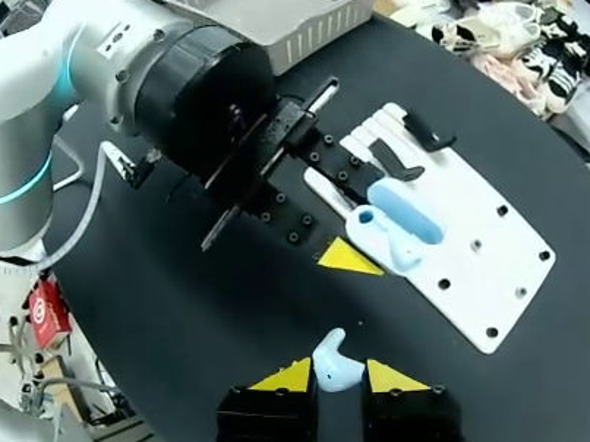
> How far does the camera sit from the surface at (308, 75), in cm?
42.1 centimeters
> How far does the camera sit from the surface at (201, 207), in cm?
37.7 centimeters
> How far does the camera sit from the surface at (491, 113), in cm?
36.5 centimeters
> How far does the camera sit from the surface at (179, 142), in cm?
14.0 centimeters
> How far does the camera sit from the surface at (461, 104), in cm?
37.5 centimeters
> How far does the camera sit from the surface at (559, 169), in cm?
32.5 centimeters
